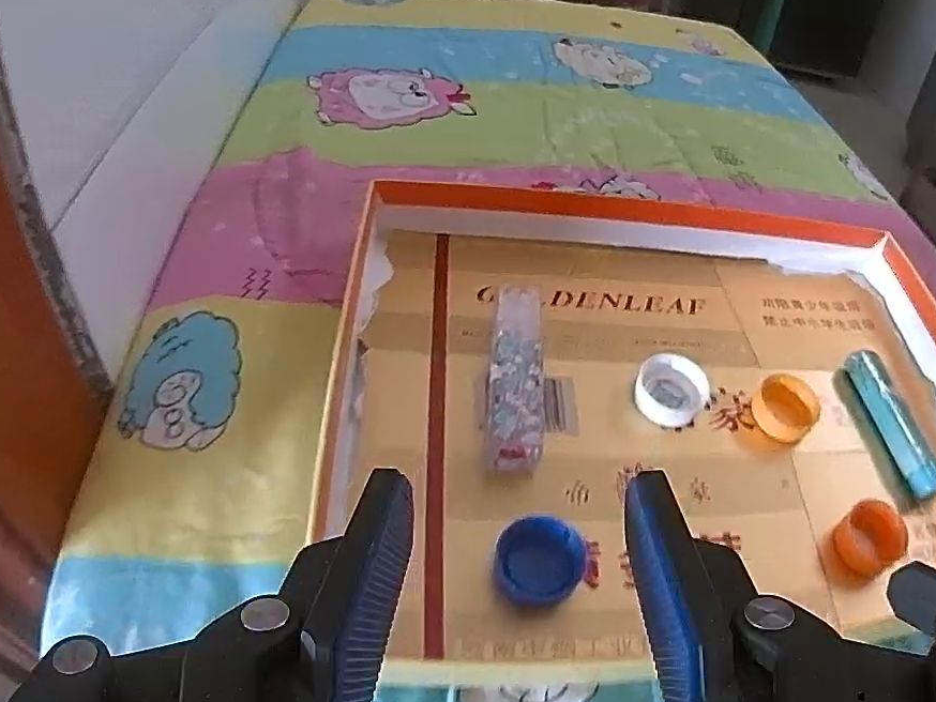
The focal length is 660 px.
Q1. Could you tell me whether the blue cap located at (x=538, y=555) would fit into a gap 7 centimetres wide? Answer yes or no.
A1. yes

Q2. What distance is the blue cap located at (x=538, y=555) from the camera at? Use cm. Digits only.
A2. 21.0

